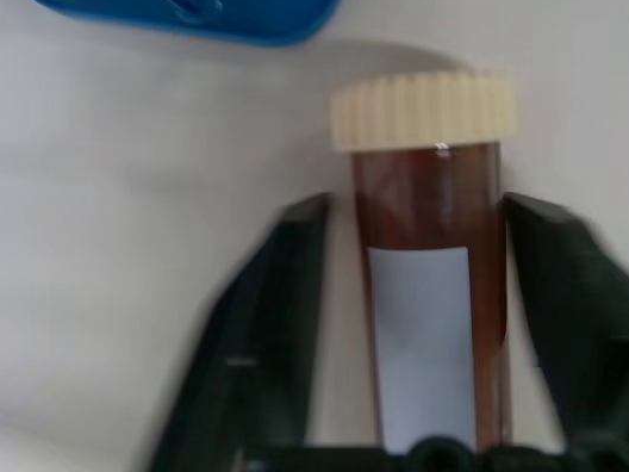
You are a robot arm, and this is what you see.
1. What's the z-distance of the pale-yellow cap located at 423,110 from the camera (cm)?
8.1
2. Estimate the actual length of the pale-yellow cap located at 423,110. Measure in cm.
3.5
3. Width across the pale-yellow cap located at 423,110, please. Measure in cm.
1.3
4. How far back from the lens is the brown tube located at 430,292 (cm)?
8.5
